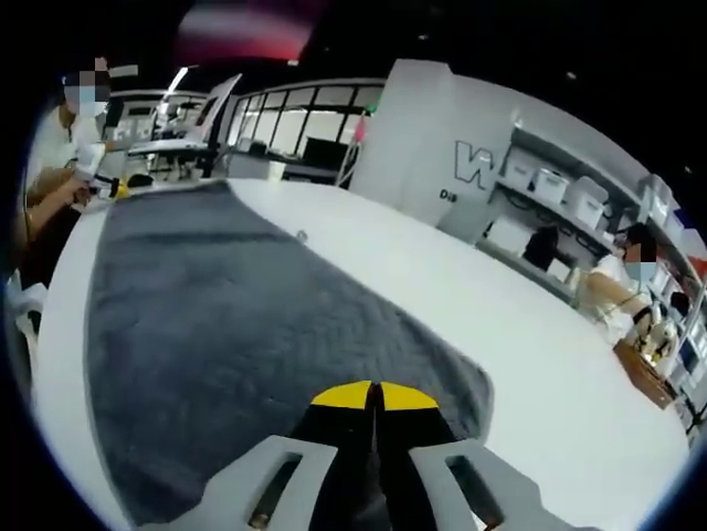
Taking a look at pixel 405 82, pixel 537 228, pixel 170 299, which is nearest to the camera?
pixel 170 299

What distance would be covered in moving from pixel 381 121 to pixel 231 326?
309.0 cm

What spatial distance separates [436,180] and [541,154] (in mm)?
1282

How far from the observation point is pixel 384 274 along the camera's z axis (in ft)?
1.222

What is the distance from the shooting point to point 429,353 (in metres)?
0.224

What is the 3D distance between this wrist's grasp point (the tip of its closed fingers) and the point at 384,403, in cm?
4.4

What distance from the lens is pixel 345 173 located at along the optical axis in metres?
2.776

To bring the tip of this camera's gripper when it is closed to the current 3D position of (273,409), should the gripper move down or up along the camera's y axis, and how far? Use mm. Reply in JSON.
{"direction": "down", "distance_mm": 30}

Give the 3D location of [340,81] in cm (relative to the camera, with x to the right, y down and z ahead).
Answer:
(-45.9, -360.9, 323.3)

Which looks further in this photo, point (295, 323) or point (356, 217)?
point (356, 217)

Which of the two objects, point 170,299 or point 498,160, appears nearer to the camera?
point 170,299

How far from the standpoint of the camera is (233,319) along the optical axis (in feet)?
0.594

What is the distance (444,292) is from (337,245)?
20.8 centimetres

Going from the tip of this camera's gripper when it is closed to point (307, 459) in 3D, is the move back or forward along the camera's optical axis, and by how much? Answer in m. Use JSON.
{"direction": "back", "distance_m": 0.079}

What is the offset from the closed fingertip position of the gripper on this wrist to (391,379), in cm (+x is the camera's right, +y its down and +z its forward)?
(1.0, 3.0, 5.3)

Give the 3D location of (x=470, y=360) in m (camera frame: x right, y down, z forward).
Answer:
(0.116, 0.093, 0.232)

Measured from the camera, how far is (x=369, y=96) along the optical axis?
3140mm

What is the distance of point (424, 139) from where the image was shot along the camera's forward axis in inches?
93.27

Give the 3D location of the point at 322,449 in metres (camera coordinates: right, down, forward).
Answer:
(-0.013, 0.050, 0.054)

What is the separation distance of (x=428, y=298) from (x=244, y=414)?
0.292m

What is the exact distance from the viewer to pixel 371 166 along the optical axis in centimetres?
274.2

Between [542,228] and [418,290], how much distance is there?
2.276 metres

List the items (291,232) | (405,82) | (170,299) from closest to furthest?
(170,299)
(291,232)
(405,82)

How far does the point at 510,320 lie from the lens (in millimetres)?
375

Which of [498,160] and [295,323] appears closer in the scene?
[295,323]

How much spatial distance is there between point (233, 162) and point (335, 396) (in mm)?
3037

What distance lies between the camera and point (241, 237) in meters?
0.325
